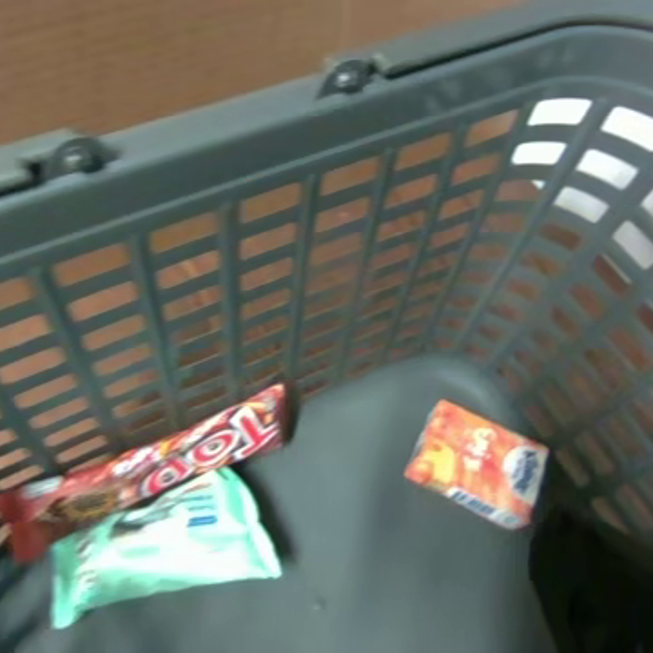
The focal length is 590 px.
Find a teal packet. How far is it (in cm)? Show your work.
Pixel: (184, 543)
Endpoints: (53, 568), (258, 521)
Apparent span = sqrt((258 - 53)**2 + (568 - 521)**2) = 210 px
Actual span ~ 11.7 cm
Depth = focal length * actual span / apparent span = 590 * 11.7 / 210 = 32.9 cm
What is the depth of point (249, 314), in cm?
27.9
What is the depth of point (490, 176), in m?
0.279
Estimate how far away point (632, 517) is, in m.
0.340
